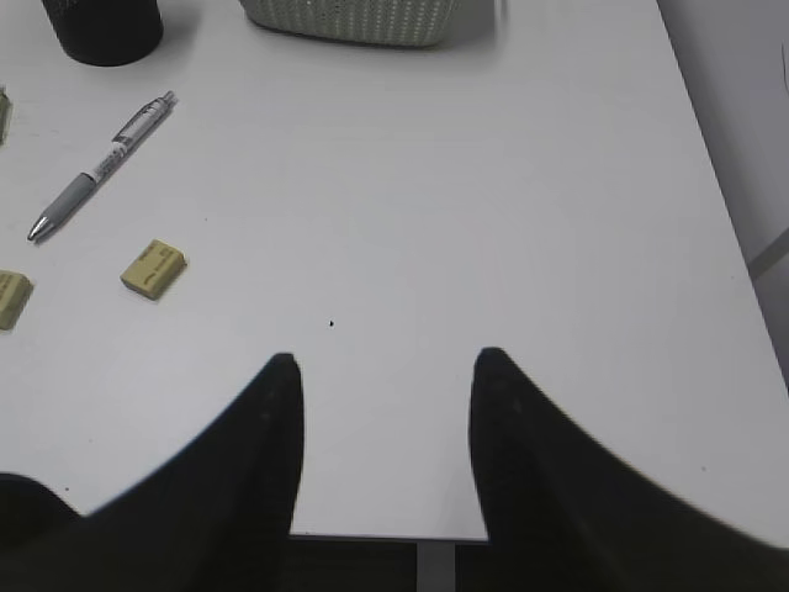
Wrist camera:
Given the gripper's current pointing direction, how far ahead of the fingertips is the eraser at [153, 267] (cm)? Format: JSON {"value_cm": 22.7}
For the next grasp on the eraser at [153, 267], shift left or shift right? Format: JSON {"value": "left"}
